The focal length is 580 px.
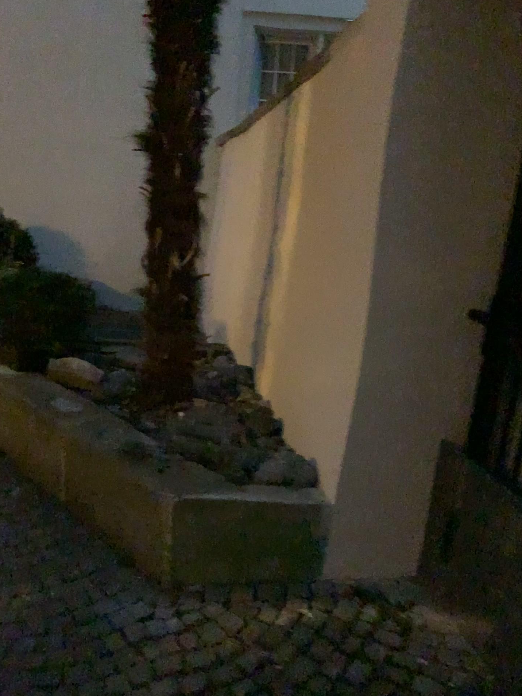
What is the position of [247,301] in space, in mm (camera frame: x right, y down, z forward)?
(-106, -359, 4500)

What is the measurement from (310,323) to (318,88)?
1.19m

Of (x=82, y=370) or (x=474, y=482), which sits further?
(x=82, y=370)

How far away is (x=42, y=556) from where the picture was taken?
7.69 ft

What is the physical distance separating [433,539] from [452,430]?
0.43 meters

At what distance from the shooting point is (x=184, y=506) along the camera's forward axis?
2111mm

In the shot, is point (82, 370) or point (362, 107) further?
point (82, 370)

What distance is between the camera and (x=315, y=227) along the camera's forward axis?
2.79 meters

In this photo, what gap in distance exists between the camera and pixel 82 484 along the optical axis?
2.69 m

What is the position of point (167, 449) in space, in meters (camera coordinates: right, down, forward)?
(-0.40, 0.44, 2.51)

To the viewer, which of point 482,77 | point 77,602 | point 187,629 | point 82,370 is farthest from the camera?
point 82,370

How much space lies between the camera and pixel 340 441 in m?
2.23

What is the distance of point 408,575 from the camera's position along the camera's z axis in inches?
88.0

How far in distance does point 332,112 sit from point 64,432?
193 centimetres

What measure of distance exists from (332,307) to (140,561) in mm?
1288

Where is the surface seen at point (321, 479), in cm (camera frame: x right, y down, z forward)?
(24, 53, 233)

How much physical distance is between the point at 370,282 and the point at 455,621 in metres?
1.19

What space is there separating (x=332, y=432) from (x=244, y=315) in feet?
7.48

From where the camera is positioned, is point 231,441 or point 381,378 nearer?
point 381,378

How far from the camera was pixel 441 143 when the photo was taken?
1844 mm

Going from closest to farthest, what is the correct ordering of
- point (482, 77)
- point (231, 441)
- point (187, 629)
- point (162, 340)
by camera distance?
point (482, 77), point (187, 629), point (231, 441), point (162, 340)

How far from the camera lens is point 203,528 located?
2.12 m

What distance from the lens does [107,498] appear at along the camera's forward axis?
2517 mm
